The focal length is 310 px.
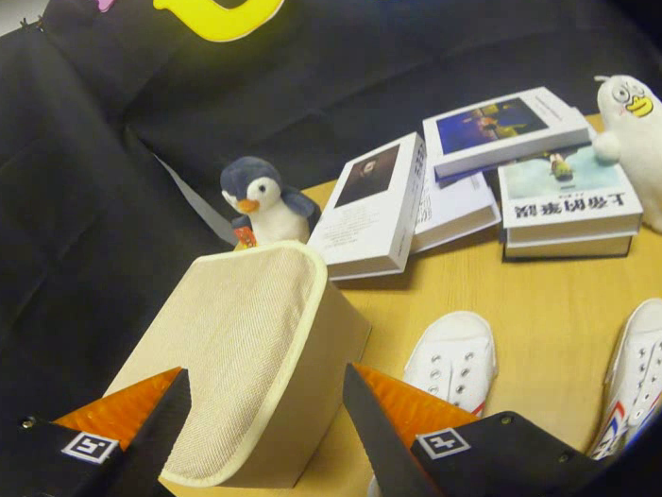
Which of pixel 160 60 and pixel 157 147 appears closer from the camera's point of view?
pixel 160 60

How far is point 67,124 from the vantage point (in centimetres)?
72.8

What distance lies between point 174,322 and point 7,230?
87.7cm

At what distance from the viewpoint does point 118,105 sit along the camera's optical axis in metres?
0.813

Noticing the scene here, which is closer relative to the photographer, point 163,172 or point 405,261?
point 405,261

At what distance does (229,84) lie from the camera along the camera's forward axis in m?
0.677

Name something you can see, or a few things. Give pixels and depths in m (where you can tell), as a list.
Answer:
- storage box (259, 360): 0.200 m
- desk (551, 323)

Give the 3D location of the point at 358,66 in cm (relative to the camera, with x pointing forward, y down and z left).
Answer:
(55.2, -43.7, -8.0)

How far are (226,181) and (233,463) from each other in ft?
1.487

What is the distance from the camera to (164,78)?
695 mm

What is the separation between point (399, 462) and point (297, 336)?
0.485 ft

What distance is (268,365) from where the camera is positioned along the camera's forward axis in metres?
0.197

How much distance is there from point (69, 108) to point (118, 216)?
54.6cm

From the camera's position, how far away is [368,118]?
657 mm

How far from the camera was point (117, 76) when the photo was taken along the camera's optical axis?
2.315ft

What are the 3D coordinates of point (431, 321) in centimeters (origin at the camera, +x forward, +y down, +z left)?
(34.0, 9.5, -11.9)

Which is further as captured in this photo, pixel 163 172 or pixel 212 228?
pixel 212 228

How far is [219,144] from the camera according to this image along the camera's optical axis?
871 mm
